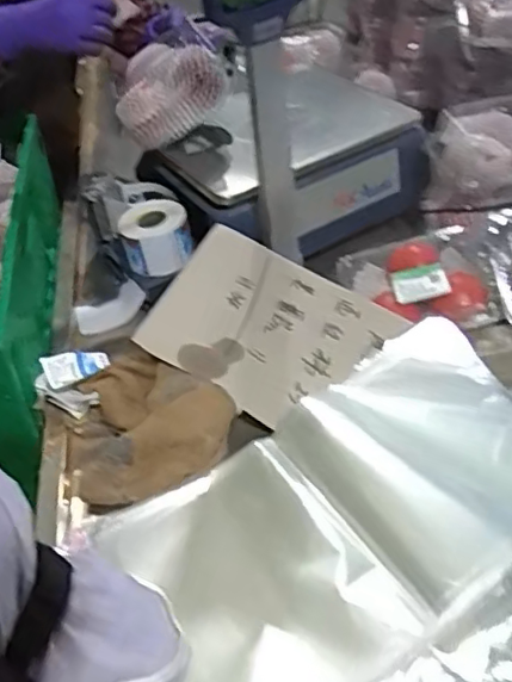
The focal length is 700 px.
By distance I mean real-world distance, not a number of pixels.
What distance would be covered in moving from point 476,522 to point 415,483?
6.3 centimetres

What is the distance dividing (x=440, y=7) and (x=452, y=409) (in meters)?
0.72

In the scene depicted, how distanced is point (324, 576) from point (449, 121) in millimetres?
608

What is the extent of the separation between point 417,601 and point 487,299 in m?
0.35

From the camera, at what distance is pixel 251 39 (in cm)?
71.2

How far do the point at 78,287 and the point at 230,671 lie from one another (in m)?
0.61

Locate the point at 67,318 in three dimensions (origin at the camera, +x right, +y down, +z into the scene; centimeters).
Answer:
(-25.3, -3.0, 92.7)

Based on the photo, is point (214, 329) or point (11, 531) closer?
point (11, 531)

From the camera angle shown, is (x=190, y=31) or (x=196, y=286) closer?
(x=196, y=286)

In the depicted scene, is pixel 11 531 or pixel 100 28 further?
pixel 100 28

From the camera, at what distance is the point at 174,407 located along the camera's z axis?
0.73 m

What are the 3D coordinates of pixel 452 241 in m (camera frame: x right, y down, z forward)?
(0.241, -0.123, 0.883)

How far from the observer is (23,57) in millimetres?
1074

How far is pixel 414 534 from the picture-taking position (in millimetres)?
662

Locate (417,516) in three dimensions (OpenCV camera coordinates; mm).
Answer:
(149, 164, 672)

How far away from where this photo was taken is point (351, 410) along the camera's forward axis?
739 millimetres

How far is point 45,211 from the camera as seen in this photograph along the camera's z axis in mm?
990

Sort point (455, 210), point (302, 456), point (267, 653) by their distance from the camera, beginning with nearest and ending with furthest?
1. point (267, 653)
2. point (302, 456)
3. point (455, 210)

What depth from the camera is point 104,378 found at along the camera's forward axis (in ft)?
2.50

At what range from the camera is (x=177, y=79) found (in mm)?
891

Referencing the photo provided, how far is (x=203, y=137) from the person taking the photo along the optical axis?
3.174 feet

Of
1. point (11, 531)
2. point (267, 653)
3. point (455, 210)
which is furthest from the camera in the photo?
point (455, 210)

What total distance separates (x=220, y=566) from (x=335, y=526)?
0.384 feet
